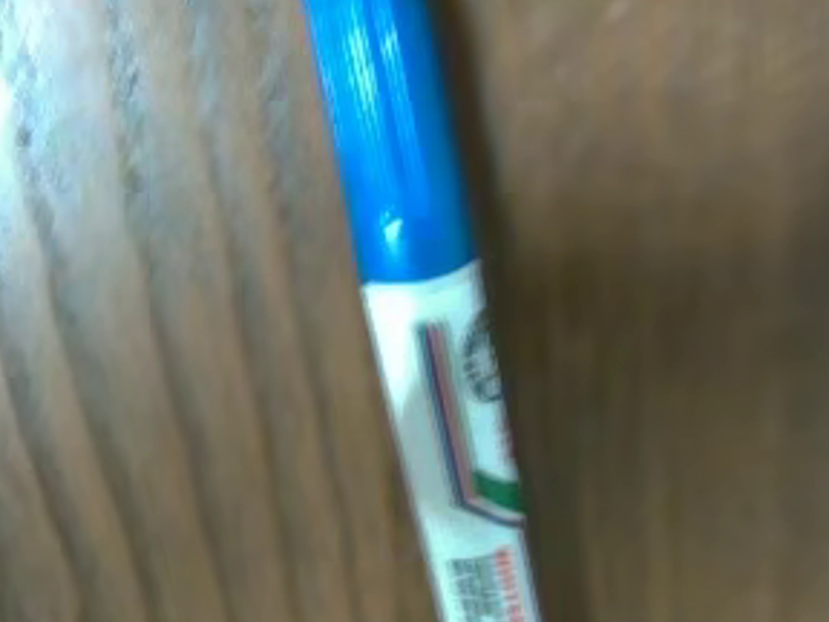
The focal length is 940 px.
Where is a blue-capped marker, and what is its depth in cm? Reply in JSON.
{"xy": [367, 12], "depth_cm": 10.9}
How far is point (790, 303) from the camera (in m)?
0.147
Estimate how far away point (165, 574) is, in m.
0.150
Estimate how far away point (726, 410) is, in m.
0.153
